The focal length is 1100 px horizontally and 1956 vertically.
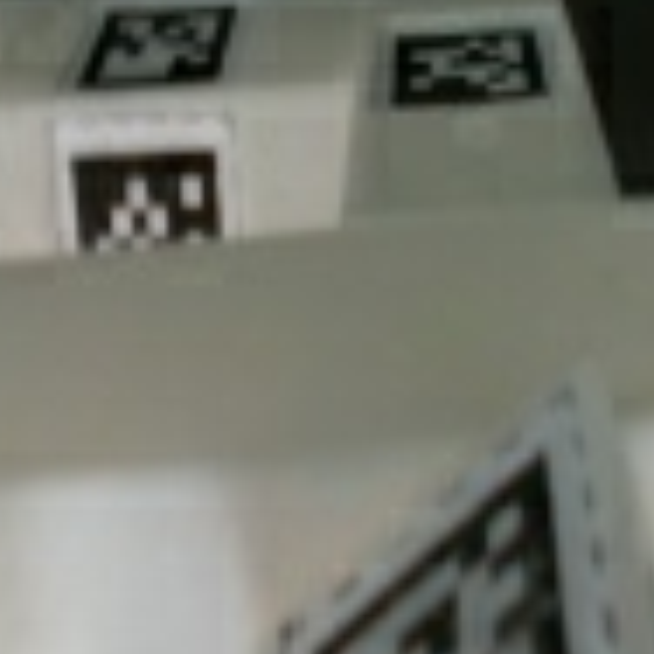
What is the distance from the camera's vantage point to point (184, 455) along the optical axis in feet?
0.294

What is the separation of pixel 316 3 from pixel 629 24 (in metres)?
0.053

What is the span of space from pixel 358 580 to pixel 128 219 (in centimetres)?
8.2

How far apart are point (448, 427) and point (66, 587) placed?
0.031m

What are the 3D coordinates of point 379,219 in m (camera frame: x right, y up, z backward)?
(0.005, 0.006, -0.114)

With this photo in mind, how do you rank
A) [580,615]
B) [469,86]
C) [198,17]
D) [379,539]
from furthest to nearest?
[198,17], [469,86], [379,539], [580,615]

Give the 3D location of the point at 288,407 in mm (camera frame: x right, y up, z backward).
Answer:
(-3, -4, -92)

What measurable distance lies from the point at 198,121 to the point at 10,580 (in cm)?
7.0

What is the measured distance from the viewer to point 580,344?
3.71 inches

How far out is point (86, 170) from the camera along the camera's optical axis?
0.158 m

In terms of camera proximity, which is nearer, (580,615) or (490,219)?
(580,615)

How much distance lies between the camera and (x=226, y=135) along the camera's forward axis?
0.155 m

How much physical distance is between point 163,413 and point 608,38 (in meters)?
0.110

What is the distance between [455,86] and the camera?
0.141m

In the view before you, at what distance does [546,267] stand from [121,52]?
84 mm

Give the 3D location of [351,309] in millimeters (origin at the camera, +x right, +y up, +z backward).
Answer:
(2, 1, -102)

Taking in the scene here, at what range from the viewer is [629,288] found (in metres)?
0.100

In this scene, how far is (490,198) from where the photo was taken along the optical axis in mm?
118

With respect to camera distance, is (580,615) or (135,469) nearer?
(580,615)

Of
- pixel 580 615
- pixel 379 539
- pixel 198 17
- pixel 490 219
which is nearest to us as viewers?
pixel 580 615

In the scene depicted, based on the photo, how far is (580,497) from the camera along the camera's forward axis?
0.071m

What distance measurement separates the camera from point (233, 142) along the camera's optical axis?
15.5 centimetres
